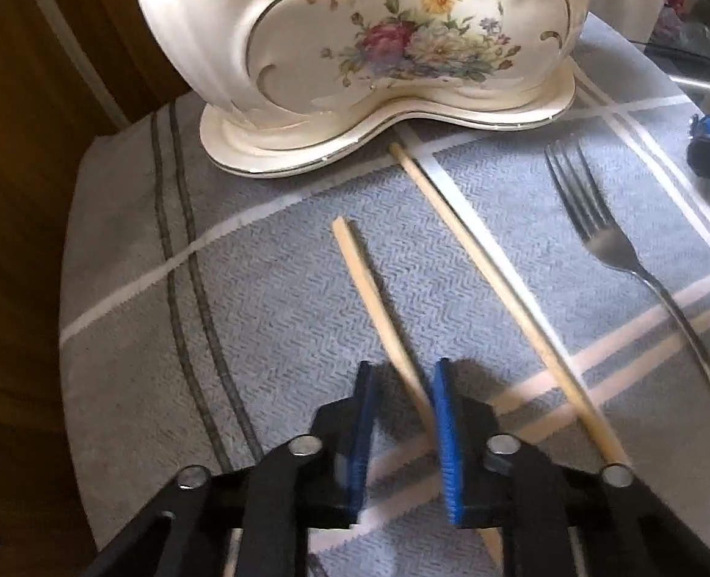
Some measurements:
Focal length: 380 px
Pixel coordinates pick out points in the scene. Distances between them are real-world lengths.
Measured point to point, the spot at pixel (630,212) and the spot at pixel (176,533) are 0.20 m apart.
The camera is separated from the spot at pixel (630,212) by 0.14 m.
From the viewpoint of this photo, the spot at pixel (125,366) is 0.14 m away.
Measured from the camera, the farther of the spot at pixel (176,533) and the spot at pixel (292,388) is the spot at pixel (292,388).
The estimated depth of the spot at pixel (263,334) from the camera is 0.14 m.
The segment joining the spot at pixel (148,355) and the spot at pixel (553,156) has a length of 0.21 m.
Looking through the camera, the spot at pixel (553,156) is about 0.15 m away.
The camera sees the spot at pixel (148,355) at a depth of 0.14 m.
